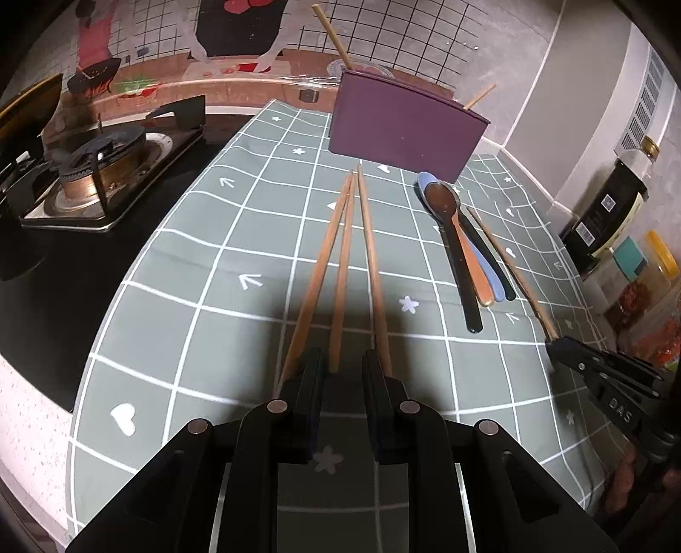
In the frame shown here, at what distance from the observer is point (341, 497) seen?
0.090m

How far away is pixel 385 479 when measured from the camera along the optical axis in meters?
0.099

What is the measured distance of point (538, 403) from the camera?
13.8 centimetres

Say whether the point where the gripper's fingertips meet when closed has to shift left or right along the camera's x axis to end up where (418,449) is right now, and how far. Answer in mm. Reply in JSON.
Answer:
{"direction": "right", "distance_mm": 20}

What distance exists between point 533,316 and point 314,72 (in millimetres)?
471

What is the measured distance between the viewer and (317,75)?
1.104ft

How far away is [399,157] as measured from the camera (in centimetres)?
28.6

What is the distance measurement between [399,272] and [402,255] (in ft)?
0.063

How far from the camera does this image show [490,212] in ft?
0.976

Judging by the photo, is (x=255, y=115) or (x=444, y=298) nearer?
(x=444, y=298)

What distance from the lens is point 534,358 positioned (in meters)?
0.162

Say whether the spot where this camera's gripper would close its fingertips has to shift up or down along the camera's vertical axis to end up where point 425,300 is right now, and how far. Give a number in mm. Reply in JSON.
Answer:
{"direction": "up", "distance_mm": 26}

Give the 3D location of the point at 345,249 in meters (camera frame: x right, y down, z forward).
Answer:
(0.003, -0.027, 0.186)

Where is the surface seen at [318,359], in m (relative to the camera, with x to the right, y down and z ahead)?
(-0.010, 0.029, 0.104)

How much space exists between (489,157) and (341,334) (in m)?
0.487

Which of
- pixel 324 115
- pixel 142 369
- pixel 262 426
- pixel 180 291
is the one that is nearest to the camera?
pixel 262 426

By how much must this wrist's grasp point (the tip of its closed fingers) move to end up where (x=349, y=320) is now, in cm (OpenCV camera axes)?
(0.5, -1.6, 1.9)

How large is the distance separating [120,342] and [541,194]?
0.513 metres

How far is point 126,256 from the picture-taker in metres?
0.134

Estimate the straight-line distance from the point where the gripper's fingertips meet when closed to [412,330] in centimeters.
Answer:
5.1

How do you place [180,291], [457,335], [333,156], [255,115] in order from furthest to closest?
[255,115], [333,156], [457,335], [180,291]

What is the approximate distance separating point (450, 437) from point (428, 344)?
0.090 metres

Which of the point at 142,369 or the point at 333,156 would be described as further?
the point at 333,156

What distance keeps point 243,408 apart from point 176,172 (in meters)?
0.224

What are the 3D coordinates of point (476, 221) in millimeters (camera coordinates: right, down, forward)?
(157, -77, 269)

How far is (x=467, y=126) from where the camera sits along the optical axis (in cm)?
24.4

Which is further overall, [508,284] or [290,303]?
[508,284]
